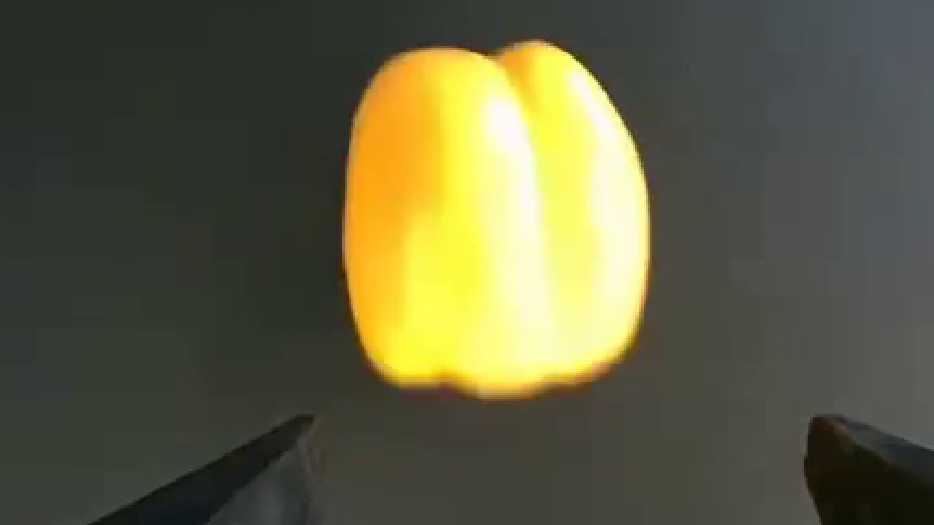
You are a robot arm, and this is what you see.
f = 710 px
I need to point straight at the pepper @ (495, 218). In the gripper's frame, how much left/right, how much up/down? 1.5 cm left / 3.0 cm up
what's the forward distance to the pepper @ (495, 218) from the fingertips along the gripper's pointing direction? approx. 4.0 cm
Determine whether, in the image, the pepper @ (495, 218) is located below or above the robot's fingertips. above
